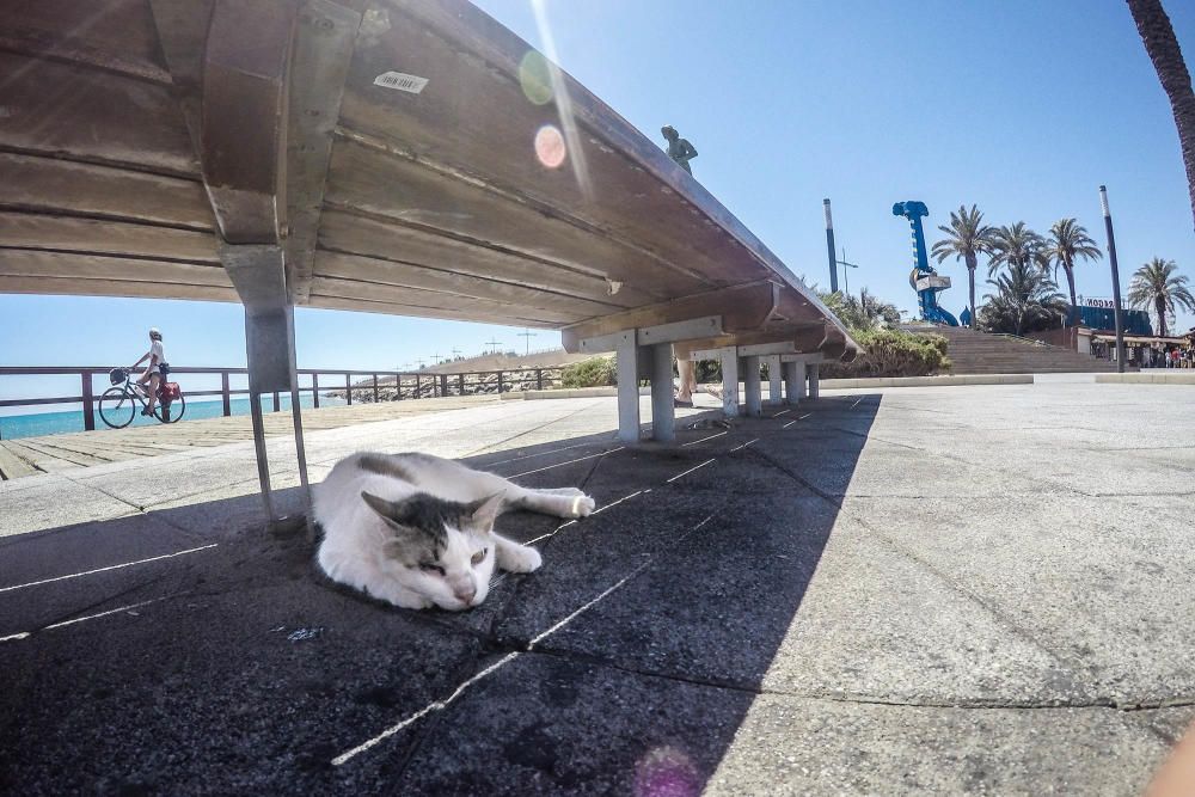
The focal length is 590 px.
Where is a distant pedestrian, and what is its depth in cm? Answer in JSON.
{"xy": [681, 160], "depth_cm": 377.8}
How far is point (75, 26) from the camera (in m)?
1.546
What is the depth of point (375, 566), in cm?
194.5
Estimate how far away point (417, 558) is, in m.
1.875
